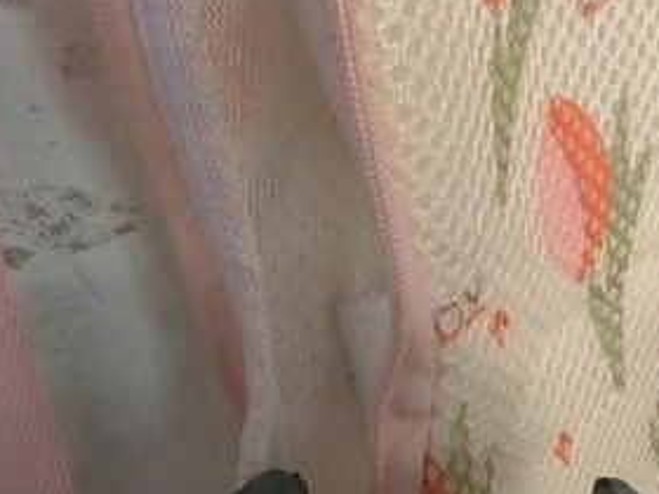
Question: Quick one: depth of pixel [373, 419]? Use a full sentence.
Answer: Pixel [373, 419] is at a depth of 14.4 cm.

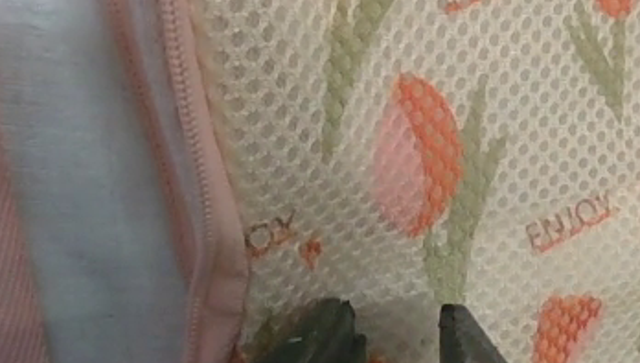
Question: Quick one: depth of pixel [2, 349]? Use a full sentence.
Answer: Pixel [2, 349] is at a depth of 13.1 cm.

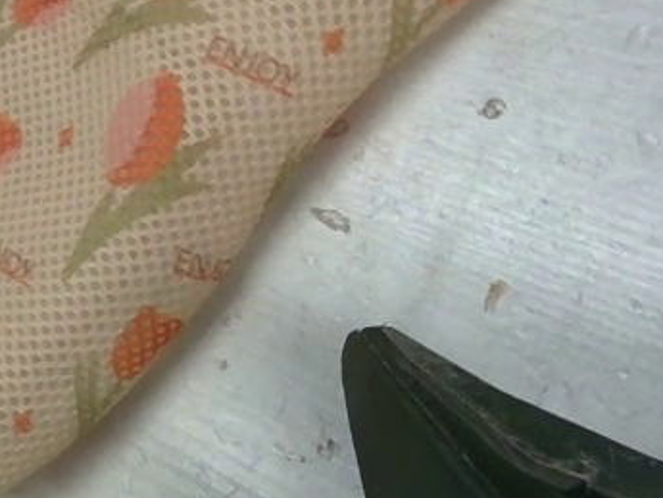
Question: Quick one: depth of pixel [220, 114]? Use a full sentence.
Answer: Pixel [220, 114] is at a depth of 18.9 cm.

